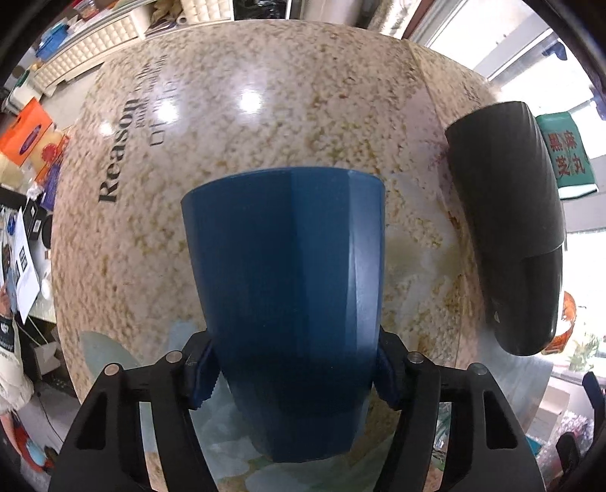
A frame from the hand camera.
**How far does the dark blue faceted cup @ (288, 303) lie from the point of view of this shot? I need it in millimetres. Return JSON.**
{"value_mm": 57}

**How far does the spot at (412, 367) lie from the point of view of this shot? I need it in millimetres. Return JSON.**
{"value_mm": 66}

**How far does the spot at (370, 314) lie from the point of view of this shot? I need it in millimetres. Return JSON.**
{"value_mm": 68}

**How far does the spot at (126, 301) lie from the point of view of this shot? I need it in millimetres. Return JSON.**
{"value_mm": 115}

**How far does the spot at (407, 355) lie from the point of view of this shot? I need it in millimetres. Return JSON.**
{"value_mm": 74}

**How far does the spot at (136, 153) lie from the point of view of this shot? I need it in millimetres. Return JSON.**
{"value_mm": 119}

**What's the camera depth reading for the spot at (178, 338)? I need it in millimetres. Return JSON.**
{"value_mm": 119}

**How far from the camera would you say the spot at (437, 327) is? I need it in millimetres. Return JSON.**
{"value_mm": 137}

